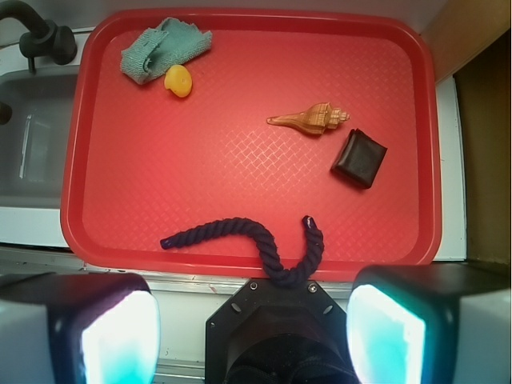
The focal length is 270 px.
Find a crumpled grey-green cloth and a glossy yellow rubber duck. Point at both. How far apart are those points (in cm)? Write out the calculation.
Crumpled grey-green cloth: at (164, 46), depth ≈ 30.1 cm
Glossy yellow rubber duck: at (178, 82), depth ≈ 28.4 cm
Difference in the image plane ≈ 5.5 cm
Depth difference = 30.1 - 28.4 = 1.7 cm
Total distance = √(difference in the image plane² + depth difference²) = √(5.5² + 1.7²) = 5.8 cm
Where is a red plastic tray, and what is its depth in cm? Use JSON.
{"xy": [256, 24], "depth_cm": 30.5}
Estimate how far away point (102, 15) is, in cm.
31.3
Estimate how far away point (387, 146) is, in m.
0.291
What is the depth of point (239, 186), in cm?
29.4
